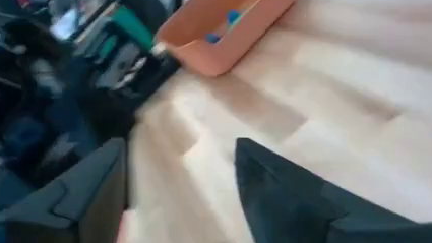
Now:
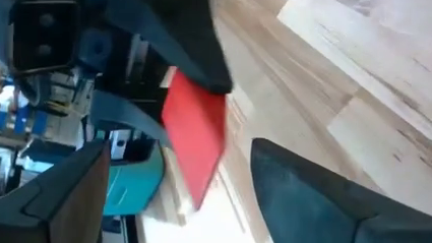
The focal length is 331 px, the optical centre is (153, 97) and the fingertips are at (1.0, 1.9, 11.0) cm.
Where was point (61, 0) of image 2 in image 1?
[13, 83]
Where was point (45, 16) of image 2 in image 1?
out of view
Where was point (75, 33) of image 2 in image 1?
[12, 110]
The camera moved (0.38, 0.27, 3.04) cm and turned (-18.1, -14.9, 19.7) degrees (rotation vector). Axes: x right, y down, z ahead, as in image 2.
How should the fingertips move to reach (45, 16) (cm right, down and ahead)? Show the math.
Match in image 1: out of view, so can't triangulate
Depth ≈ 18.5 cm
Right of the camera = (x - centre x) × depth / focal length = (45 - 153) × 18.5 / 331 = -6.0 cm
Down from the camera = (y - centre y) × depth / focal length = (16 - 97) × 18.5 / 331 = -4.5 cm
From the fingertips = (right, down, depth) - fingertips = (-6.0, -4.5, 18.5) - (1.0, 1.9, 11.0) = (-7.0, -6.4, 7.5) cm
If I closed now, would that point be between the fingertips? no
